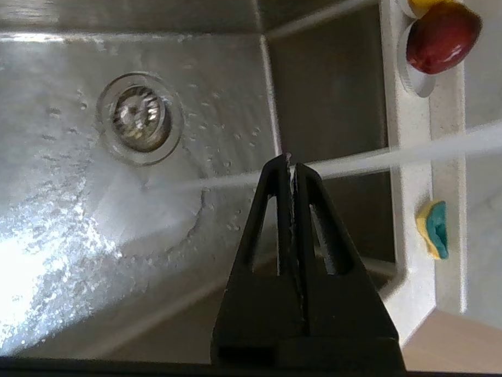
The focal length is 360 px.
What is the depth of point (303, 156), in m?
0.586
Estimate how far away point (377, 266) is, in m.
0.538
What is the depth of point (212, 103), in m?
0.527
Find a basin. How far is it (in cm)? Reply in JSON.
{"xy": [11, 147], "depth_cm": 35.5}
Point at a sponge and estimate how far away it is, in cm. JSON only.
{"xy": [436, 230], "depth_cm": 54.7}
